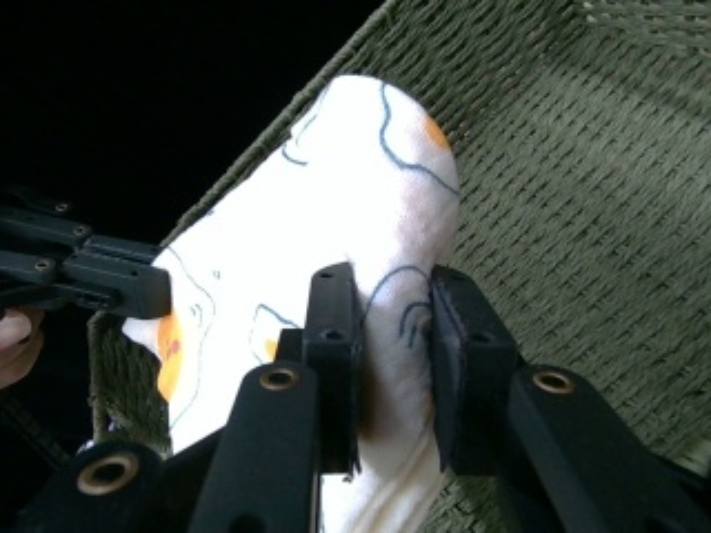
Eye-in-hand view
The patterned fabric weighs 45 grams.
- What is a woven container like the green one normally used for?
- Storing or carrying things
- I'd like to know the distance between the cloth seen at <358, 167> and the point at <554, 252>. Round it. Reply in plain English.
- Estimated: 0.18 meters.
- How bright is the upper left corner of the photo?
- Very dark, almost black
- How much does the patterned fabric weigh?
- The patterned fabric weighs 45 grams.
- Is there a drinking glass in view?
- No, there isn't
